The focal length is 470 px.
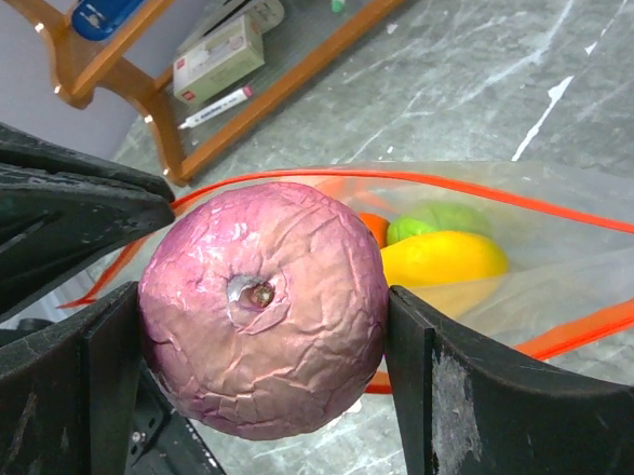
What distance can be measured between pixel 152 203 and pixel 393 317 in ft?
0.280

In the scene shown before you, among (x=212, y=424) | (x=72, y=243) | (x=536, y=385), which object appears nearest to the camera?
(x=536, y=385)

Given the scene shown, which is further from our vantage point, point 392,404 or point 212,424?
point 392,404

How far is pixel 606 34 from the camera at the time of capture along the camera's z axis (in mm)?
360

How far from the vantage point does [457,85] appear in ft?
1.349

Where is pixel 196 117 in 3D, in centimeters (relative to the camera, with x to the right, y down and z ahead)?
(-14.3, -14.2, 54.3)

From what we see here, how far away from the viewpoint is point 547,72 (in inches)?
14.73

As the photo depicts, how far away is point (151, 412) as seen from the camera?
1.538 feet

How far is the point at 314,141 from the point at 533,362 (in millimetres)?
410

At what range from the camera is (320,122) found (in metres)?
0.480

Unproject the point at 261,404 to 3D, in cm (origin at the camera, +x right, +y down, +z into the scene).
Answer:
(-1.4, 4.2, 11.7)

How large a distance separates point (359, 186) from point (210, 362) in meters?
0.284

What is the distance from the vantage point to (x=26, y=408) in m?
0.074

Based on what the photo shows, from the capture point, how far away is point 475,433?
3.03 inches

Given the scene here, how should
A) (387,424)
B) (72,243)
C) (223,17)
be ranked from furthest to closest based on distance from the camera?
1. (223,17)
2. (387,424)
3. (72,243)

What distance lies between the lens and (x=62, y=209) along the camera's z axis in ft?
0.461

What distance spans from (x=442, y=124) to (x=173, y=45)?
421 millimetres

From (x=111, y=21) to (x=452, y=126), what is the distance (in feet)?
1.098

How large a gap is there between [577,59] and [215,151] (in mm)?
349

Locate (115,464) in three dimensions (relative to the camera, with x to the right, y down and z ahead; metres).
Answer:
(-0.050, 0.056, 0.112)

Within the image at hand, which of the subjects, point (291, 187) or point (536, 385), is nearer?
point (536, 385)

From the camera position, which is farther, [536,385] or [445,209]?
[445,209]

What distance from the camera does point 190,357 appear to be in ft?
0.388
